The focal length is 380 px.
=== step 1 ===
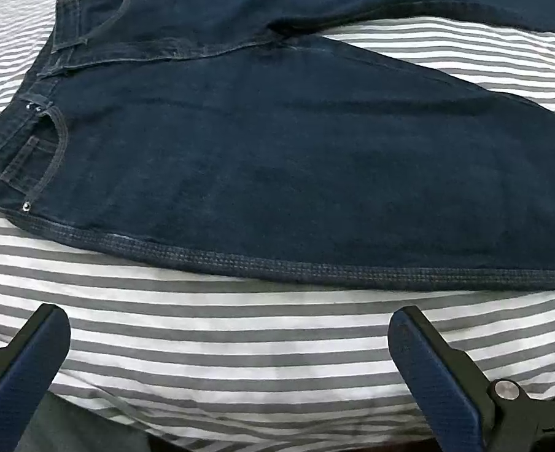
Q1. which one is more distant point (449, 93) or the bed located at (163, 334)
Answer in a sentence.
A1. Comparing the bed located at (163, 334) and point (449, 93), the more distant object is point (449, 93).

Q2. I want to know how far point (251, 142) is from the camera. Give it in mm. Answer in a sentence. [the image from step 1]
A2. Point (251, 142) sits 302 mm from the camera.

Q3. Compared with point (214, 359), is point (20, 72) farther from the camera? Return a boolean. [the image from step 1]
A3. True

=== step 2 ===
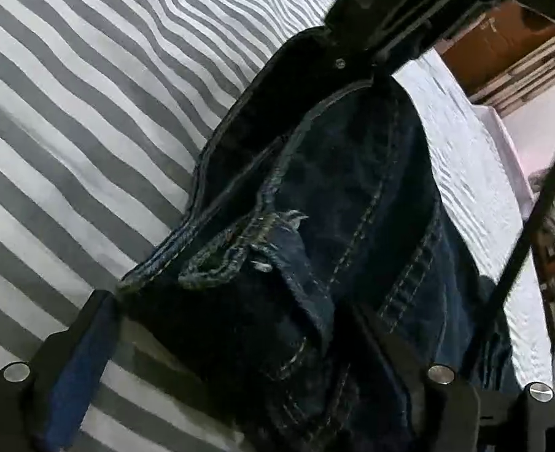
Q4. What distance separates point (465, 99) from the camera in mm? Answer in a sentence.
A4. From where the picture was taken, point (465, 99) is about 1202 mm away.

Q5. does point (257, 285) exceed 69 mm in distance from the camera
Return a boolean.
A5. True

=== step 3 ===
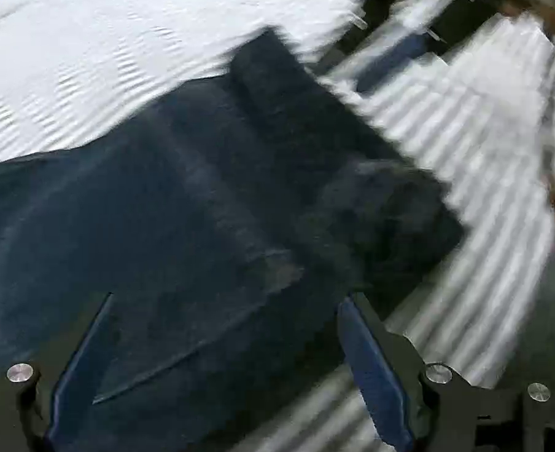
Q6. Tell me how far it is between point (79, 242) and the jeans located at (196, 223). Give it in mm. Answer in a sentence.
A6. Between point (79, 242) and the jeans located at (196, 223), the distance is 77 mm.

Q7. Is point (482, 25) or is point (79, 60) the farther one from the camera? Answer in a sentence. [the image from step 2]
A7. Between point (482, 25) and point (79, 60), the more distant from the lens is point (482, 25).

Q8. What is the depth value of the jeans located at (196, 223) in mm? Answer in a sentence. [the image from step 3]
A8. The jeans located at (196, 223) sit 221 mm from the camera.

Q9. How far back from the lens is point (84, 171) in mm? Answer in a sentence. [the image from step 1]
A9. The distance from the camera to point (84, 171) comes out to 290 mm.

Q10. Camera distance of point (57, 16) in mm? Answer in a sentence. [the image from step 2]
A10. Looking through the camera, point (57, 16) is about 116 mm away.

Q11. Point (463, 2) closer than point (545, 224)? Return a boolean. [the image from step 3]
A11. True

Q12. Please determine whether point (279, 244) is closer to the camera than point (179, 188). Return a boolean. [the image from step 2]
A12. True

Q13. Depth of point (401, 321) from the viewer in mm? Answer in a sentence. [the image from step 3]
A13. Along the camera's viewing axis, point (401, 321) is 198 mm out.

